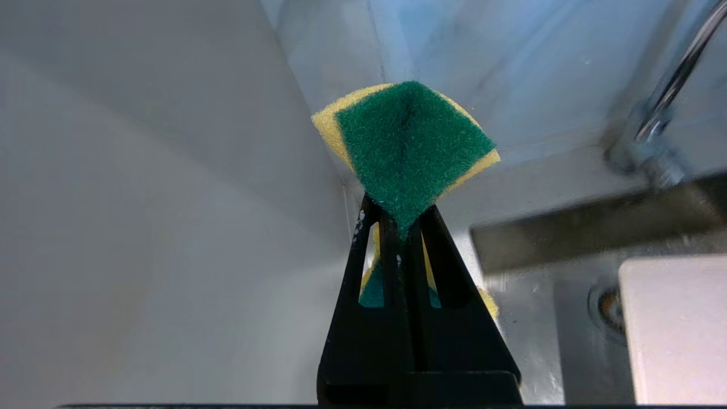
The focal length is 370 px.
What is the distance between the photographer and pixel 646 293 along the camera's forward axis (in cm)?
44.0

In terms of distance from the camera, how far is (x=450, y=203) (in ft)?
1.961

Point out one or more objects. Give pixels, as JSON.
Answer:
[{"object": "board", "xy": [673, 323]}, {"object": "faucet", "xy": [659, 113]}]
